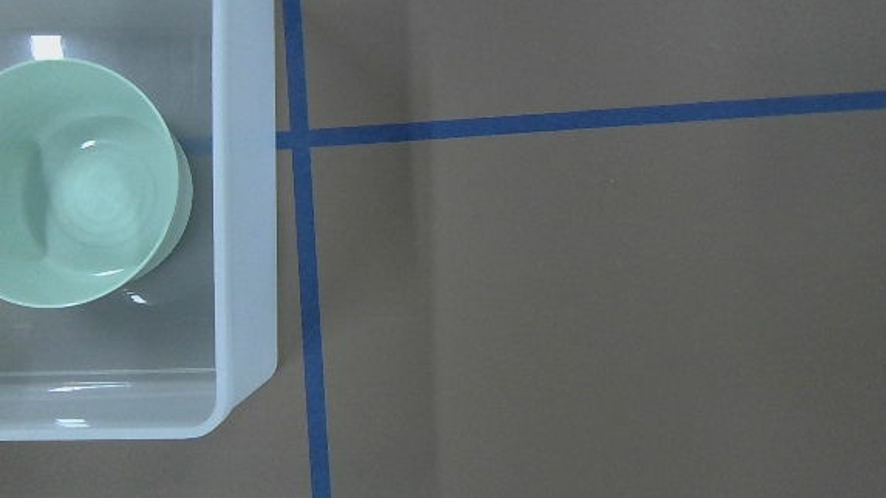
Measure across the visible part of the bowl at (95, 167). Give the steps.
True span ≈ 11.9 cm
Edge pixels: (96, 65), (96, 297)
Span in the image = 297 − 65 = 232 px
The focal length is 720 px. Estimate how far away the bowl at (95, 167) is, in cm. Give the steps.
Distance from the camera = focal length × true span / span in the image = 720 × 11.9 / 232 = 36.9 cm
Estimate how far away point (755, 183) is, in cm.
38.6
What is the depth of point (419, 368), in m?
0.38
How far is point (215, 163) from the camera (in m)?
0.28
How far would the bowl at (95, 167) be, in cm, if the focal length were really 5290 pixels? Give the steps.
Distance from the camera = focal length × true span / span in the image = 5290 × 11.9 / 232 = 271.3 cm
